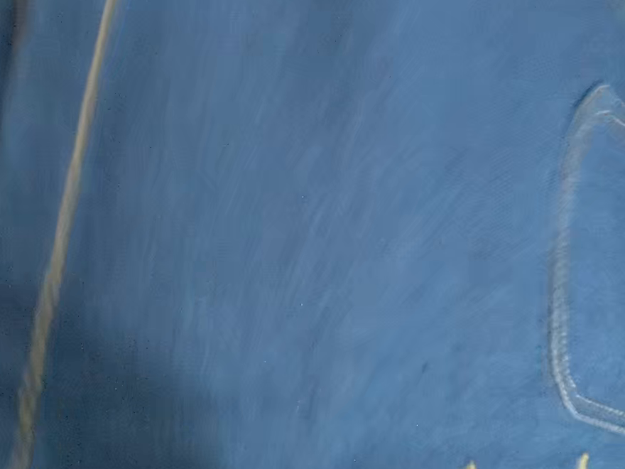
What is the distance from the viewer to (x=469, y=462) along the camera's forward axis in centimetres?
14.9

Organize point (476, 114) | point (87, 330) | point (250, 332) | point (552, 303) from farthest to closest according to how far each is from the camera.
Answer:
point (552, 303)
point (476, 114)
point (250, 332)
point (87, 330)

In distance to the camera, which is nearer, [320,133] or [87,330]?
[87,330]

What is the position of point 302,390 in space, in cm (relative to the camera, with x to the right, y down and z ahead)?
(-0.3, 3.6, 11.5)

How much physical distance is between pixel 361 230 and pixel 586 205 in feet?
0.349

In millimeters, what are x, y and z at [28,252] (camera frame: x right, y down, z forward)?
(-51, 3, 78)

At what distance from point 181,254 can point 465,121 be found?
0.093 meters

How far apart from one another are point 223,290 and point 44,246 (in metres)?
0.037

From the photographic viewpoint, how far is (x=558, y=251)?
0.177 meters

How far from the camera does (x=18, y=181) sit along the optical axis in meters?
0.077

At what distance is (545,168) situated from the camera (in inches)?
6.86

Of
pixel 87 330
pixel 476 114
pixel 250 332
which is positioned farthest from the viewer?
pixel 476 114

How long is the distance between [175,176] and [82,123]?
0.77 inches

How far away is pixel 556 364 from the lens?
175mm

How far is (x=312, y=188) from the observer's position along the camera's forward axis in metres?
0.113

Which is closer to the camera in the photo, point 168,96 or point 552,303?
point 168,96

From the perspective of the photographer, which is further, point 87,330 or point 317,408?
point 317,408

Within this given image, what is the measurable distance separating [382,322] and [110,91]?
0.271ft

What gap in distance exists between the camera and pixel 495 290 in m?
0.155

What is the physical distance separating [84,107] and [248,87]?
0.112 ft

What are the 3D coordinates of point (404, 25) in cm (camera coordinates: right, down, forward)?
(2.2, -4.9, 13.2)

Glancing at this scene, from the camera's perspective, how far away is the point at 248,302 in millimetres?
105

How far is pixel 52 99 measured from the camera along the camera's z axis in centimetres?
8.1
